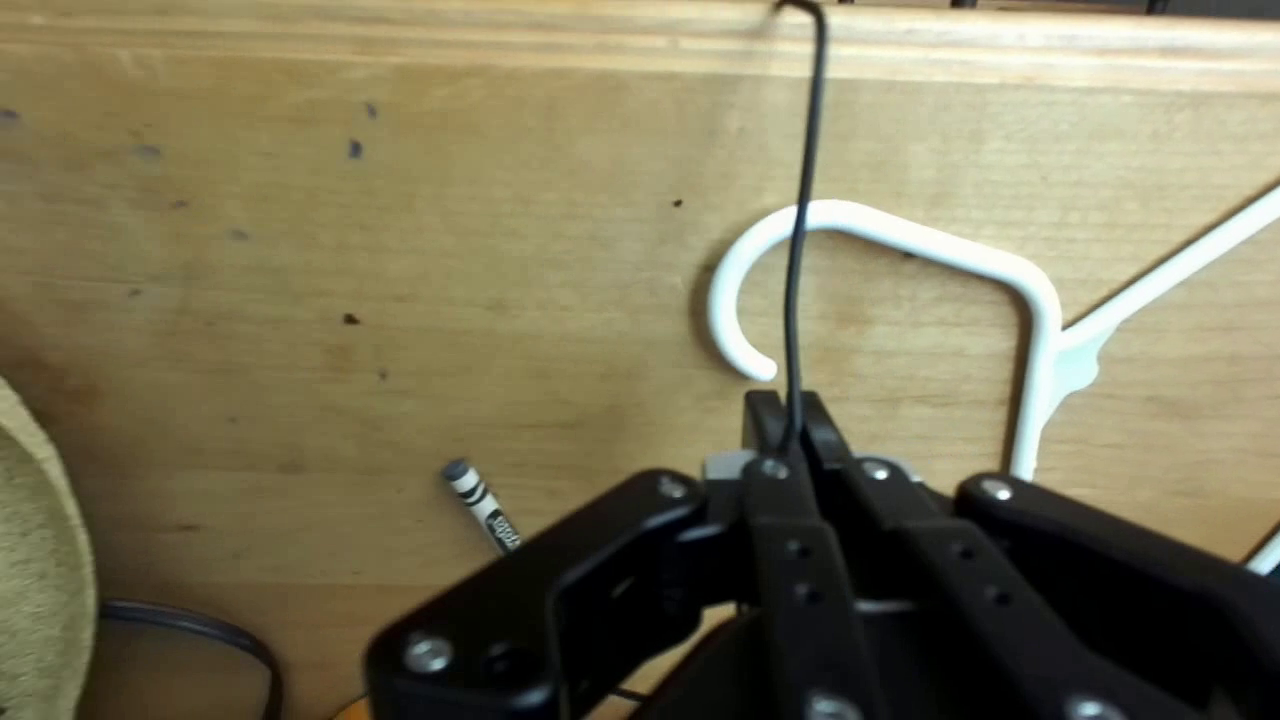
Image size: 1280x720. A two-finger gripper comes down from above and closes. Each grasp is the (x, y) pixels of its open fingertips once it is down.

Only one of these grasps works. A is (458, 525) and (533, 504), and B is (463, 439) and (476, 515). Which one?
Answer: A

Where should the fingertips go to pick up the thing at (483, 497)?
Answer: [[441, 422], [518, 561]]

